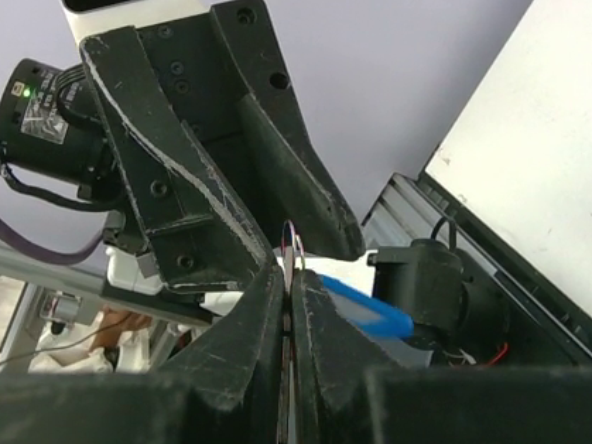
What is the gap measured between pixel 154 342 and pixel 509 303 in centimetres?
103.6

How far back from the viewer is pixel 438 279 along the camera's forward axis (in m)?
0.467

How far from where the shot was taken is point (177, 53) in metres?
0.220

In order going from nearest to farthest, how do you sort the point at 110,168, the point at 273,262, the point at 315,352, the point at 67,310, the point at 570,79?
1. the point at 315,352
2. the point at 273,262
3. the point at 110,168
4. the point at 570,79
5. the point at 67,310

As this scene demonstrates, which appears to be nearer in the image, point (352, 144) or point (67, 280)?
point (67, 280)

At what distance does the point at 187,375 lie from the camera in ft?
0.254

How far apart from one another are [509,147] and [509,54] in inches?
5.21

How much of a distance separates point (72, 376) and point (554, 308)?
0.534 metres

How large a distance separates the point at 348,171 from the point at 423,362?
0.279 m

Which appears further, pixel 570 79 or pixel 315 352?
pixel 570 79

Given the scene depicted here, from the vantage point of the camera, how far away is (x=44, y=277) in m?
0.678

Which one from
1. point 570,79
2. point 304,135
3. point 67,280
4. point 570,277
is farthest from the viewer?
point 67,280

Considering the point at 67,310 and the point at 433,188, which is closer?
the point at 433,188

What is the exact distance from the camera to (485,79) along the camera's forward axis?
68.9 cm

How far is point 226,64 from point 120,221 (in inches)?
6.24

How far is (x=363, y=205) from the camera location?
2.627 feet

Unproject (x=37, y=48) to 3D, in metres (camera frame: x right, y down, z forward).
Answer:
(-0.274, -0.184, 0.583)

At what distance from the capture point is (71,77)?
0.925 ft

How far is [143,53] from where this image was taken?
0.203 m

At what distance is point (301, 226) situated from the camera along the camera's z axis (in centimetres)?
19.5

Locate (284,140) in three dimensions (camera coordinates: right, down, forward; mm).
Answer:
(-4, -27, 186)

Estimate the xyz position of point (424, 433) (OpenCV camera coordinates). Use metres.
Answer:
(0.007, 0.012, 0.032)

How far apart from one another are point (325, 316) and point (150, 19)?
0.171 m
